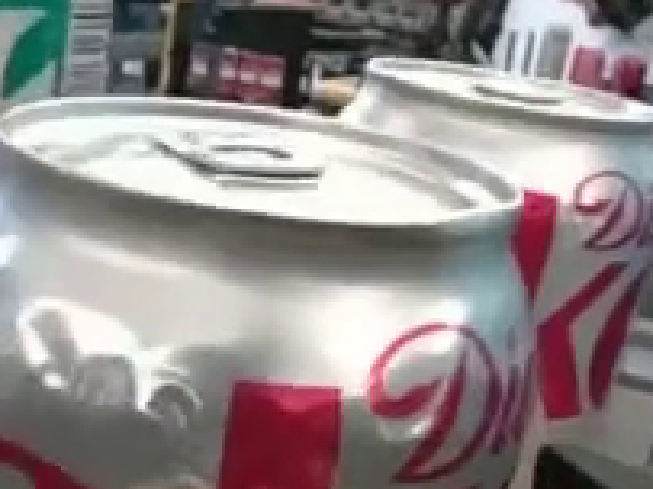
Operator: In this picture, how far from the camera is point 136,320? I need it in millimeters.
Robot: Around 90 mm.
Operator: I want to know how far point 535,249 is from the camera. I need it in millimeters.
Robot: Around 192 mm.
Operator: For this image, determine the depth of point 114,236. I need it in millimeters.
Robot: Around 93 mm.
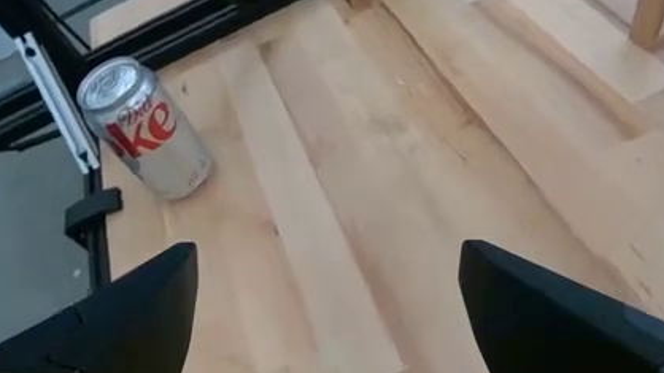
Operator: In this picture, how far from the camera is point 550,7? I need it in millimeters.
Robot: Around 470 mm.
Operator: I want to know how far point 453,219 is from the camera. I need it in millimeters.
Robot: Around 377 mm.
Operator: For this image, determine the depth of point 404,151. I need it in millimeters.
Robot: Around 422 mm.
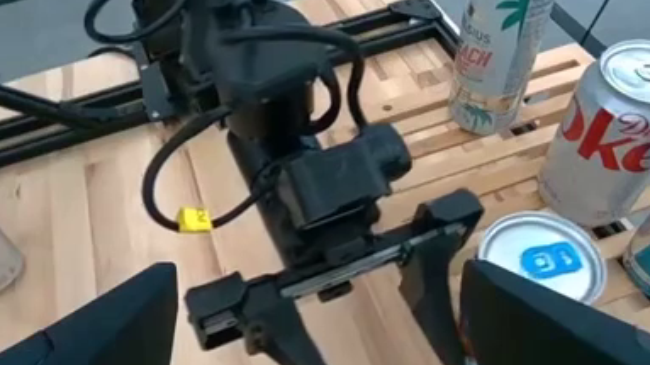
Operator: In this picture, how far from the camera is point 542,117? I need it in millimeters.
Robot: Around 487 mm.
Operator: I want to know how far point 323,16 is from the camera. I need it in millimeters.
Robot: Around 869 mm.
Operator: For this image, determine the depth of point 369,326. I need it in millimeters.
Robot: Around 551 mm.
